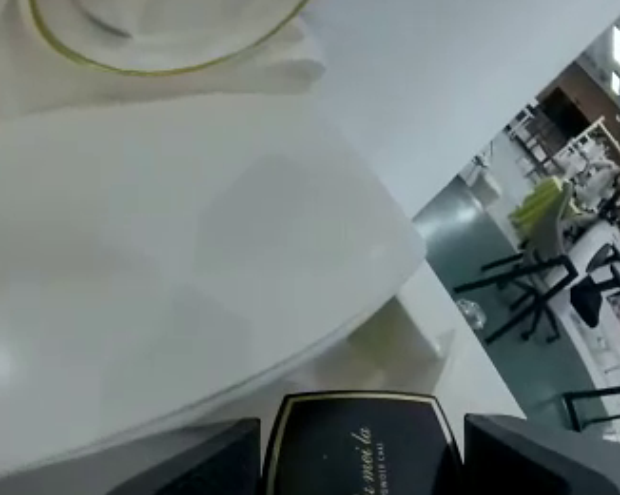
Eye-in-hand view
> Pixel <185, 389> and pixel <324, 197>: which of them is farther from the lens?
pixel <324, 197>
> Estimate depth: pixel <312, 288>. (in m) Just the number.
0.111
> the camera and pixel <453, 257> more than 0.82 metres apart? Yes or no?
Yes
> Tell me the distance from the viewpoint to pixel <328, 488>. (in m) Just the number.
0.072
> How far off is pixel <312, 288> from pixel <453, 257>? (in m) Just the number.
1.844
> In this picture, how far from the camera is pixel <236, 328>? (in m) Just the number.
0.091
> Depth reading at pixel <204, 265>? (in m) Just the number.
0.101
